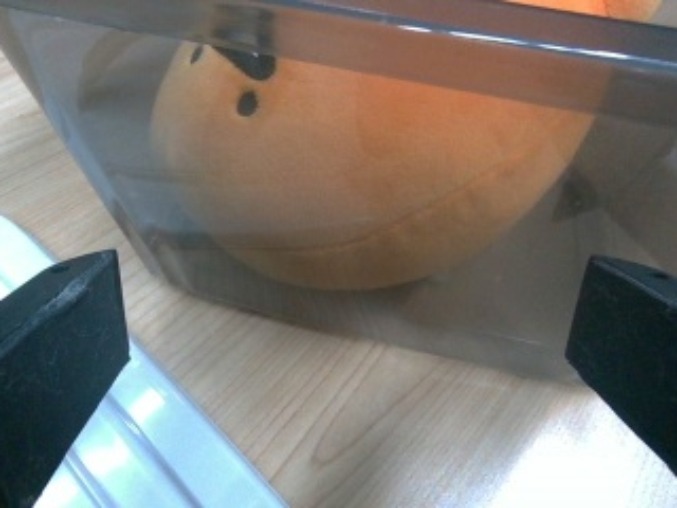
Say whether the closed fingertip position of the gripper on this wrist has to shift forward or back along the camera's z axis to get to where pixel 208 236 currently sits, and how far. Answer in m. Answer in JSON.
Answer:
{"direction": "forward", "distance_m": 0.026}

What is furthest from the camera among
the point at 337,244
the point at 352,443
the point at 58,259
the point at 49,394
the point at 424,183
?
the point at 58,259

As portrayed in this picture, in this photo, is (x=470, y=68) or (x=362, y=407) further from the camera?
(x=362, y=407)

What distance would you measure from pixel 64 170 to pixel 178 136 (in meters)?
0.154

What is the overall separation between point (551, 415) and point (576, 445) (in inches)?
0.44

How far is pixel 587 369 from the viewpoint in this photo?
9.1 cm

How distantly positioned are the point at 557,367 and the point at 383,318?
0.060 m

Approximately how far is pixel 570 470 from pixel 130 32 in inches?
6.80

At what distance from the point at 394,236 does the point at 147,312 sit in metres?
0.107

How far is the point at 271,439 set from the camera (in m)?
0.151

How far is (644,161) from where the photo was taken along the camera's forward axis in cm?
7.6

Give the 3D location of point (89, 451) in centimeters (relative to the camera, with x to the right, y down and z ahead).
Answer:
(-8.0, 6.4, 14.1)

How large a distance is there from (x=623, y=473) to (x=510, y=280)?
0.095m

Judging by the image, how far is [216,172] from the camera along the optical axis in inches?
4.35

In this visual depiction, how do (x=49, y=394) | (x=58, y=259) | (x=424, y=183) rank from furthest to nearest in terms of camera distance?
(x=58, y=259), (x=424, y=183), (x=49, y=394)

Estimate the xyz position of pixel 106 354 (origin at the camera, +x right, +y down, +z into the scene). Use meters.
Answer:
(-0.043, 0.019, 0.082)

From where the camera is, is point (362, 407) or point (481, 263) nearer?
point (481, 263)

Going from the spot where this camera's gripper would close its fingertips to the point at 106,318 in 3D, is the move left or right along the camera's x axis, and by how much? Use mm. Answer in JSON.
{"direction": "left", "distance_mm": 44}

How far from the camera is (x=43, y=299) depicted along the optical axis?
0.068 metres

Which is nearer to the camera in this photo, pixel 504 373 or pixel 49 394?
pixel 49 394

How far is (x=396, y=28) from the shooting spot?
6.4cm

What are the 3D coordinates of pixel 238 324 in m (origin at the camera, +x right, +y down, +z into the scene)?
(-0.039, 0.027, 0.173)

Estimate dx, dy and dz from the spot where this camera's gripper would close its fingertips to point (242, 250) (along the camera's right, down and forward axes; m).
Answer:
(-0.031, -0.009, 0.028)

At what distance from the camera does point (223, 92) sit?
82 mm

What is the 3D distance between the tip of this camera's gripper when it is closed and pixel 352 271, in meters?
0.023

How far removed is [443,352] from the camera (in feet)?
0.552

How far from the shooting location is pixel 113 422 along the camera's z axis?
145 millimetres
